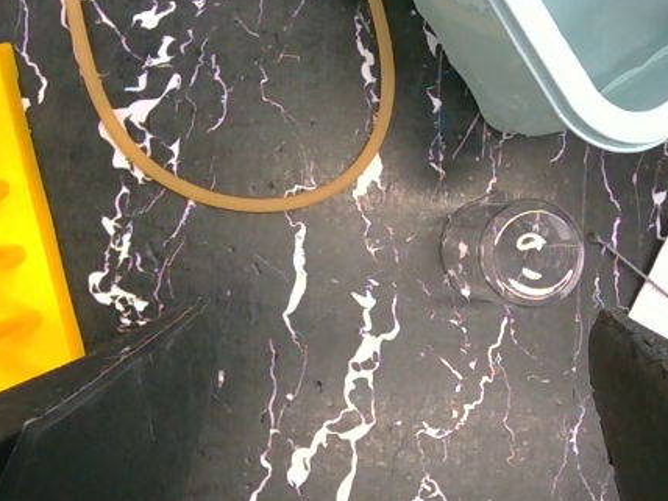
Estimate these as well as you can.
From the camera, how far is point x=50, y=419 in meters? 0.088 meters
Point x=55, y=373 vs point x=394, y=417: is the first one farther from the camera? no
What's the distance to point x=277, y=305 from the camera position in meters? 0.364 meters
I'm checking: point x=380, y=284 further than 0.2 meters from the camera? yes
